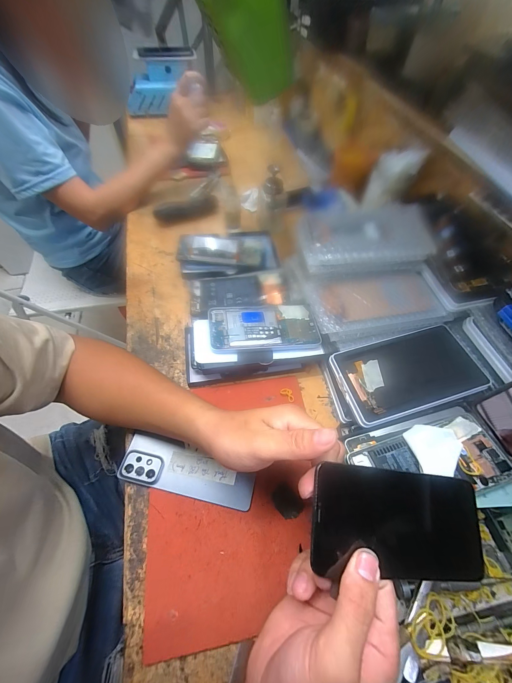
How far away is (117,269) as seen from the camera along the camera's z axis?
2.442 feet

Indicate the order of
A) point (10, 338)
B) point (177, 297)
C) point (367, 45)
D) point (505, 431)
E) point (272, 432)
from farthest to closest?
1. point (367, 45)
2. point (177, 297)
3. point (505, 431)
4. point (10, 338)
5. point (272, 432)

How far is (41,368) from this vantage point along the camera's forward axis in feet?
0.91

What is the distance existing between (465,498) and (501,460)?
3.73 inches

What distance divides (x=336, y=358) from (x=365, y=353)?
0.136ft

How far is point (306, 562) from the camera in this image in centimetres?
21.1

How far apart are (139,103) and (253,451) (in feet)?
3.32

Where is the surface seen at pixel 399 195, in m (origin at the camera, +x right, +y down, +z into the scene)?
(0.266, -0.270, 0.491)

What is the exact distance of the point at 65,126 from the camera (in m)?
0.54

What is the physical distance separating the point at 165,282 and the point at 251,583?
0.43 meters

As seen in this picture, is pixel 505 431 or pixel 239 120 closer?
pixel 505 431

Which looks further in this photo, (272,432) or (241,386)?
(241,386)

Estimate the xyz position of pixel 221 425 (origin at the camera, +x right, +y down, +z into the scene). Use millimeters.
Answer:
(-32, 76, 241)

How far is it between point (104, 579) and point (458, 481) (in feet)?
1.51

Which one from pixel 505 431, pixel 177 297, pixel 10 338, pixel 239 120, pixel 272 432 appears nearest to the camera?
pixel 272 432

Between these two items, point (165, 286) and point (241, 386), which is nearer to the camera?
point (241, 386)

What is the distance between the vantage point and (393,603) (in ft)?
0.61

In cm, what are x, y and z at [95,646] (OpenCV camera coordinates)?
(-20.1, 38.1, 33.2)

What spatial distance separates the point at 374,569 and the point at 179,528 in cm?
19.5

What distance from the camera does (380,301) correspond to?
1.185 feet

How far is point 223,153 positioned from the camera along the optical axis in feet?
2.23

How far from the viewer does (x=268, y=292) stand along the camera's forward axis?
16.90 inches

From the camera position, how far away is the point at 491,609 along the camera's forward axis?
25.9 centimetres
